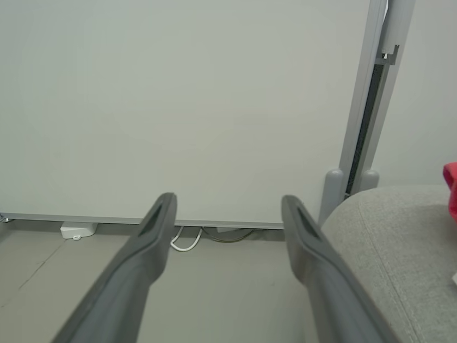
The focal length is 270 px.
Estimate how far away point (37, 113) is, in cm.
60.9
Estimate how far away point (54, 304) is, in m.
0.596
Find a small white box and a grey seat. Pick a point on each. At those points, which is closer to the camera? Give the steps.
Small white box: at (74, 230), depth: about 78.4 cm
Grey seat: at (391, 230), depth: about 27.6 cm
Comparison: 27.6 < 78.4
Closer: grey seat
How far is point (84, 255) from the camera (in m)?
0.731
